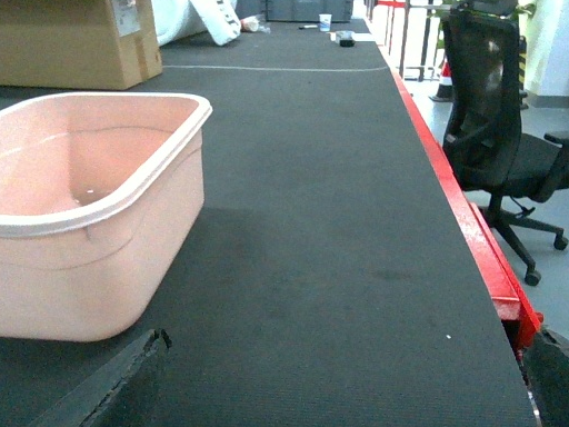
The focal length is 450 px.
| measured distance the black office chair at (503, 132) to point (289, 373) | 149.5 centimeters |
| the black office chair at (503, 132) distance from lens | 157.1 centimeters |
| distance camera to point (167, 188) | 43.3 centimeters |
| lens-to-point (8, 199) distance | 51.6 centimeters |
